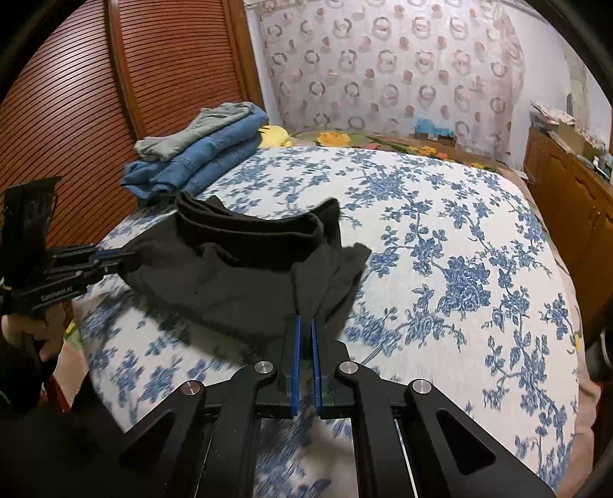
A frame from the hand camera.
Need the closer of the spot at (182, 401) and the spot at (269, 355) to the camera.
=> The spot at (182, 401)
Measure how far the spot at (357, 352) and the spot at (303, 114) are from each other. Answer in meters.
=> 2.246 m
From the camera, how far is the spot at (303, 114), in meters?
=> 1.892 m
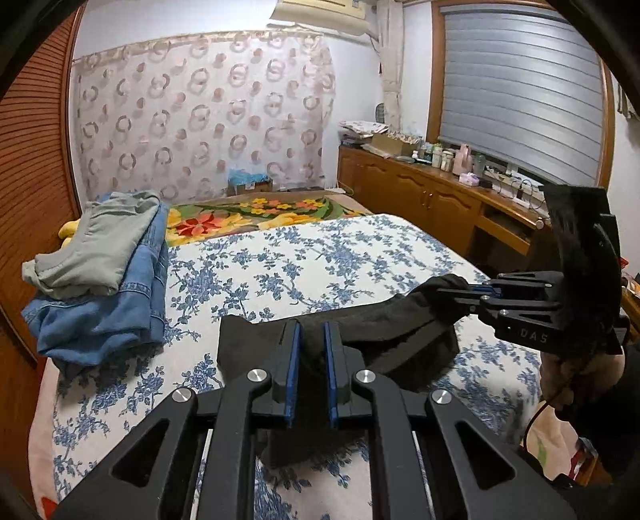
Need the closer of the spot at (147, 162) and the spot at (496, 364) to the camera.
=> The spot at (496, 364)
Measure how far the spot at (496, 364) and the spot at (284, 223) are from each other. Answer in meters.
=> 1.016 m
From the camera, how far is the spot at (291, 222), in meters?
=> 1.130 m
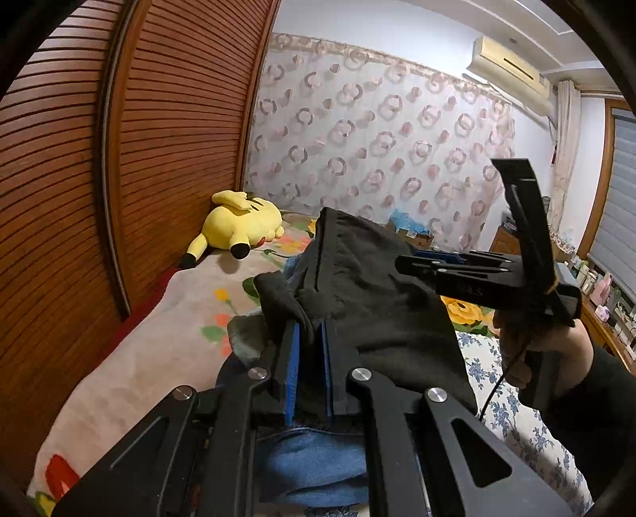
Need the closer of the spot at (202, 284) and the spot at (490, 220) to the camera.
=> The spot at (202, 284)
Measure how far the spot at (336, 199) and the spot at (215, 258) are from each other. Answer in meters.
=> 1.357 m
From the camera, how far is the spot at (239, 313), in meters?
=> 0.567 m
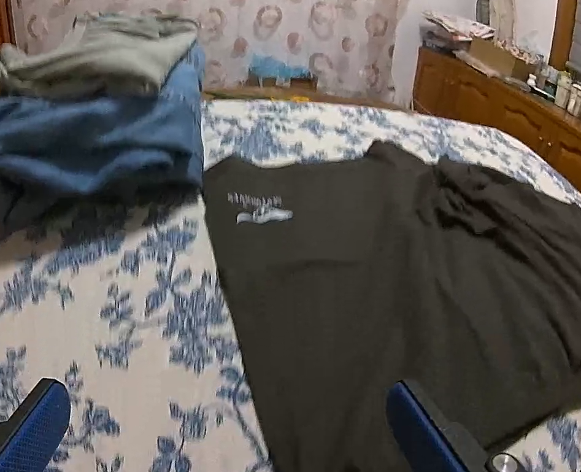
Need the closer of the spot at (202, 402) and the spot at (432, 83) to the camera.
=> The spot at (202, 402)
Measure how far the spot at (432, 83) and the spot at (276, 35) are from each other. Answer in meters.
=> 0.932 m
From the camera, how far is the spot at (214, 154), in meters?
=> 0.319 m
